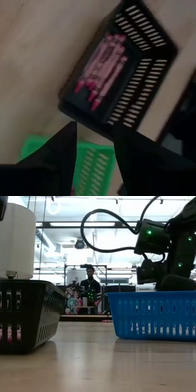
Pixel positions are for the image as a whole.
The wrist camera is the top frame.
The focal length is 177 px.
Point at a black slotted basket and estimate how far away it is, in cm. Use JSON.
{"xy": [144, 76], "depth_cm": 25.4}
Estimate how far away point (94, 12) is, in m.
0.23
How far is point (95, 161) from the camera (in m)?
0.24
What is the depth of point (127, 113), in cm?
24.4
